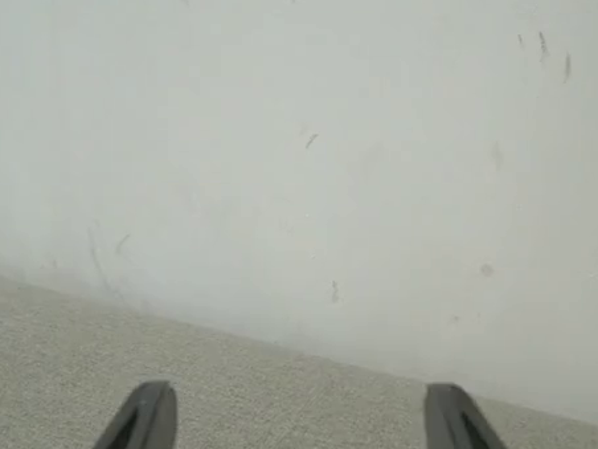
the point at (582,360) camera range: 19 inches
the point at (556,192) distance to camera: 18 inches
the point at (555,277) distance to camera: 19 inches
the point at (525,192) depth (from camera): 18 inches
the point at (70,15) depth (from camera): 23 inches
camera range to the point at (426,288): 21 inches
